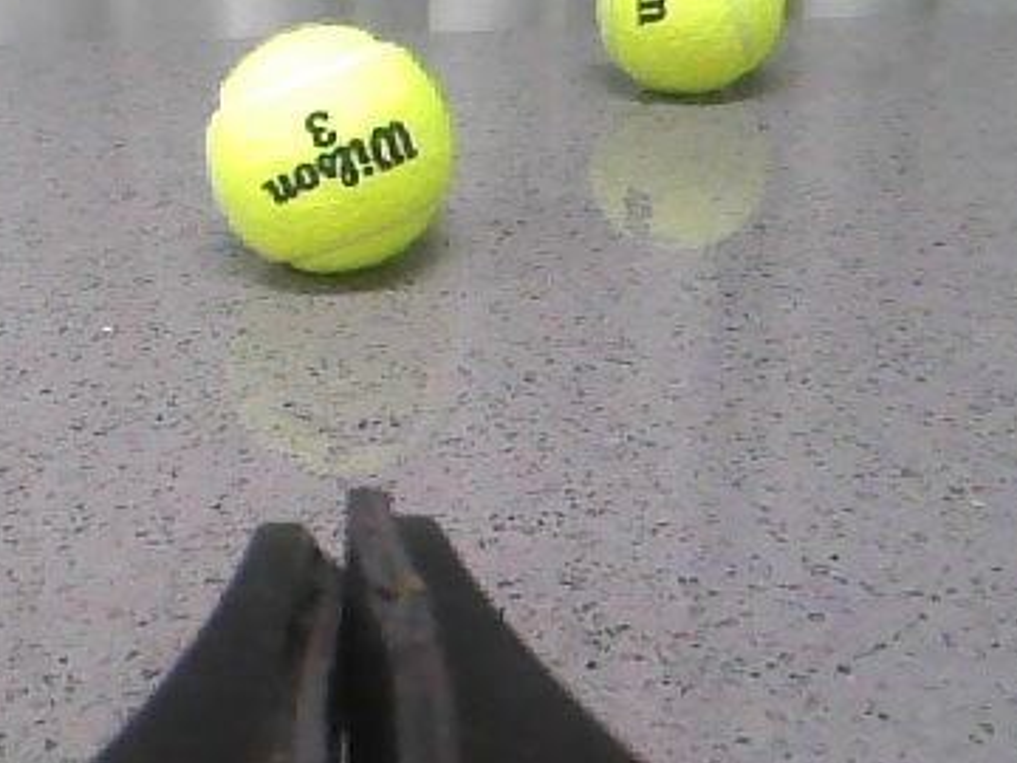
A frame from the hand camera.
Query: Teleop here, how wide is the ball at (326, 139) so I can set the jaws? No need to be exact.
Result: ~7 cm
Query: At what distance from the camera does the ball at (326, 139) appear? No need to be exact.
Result: ~36 cm
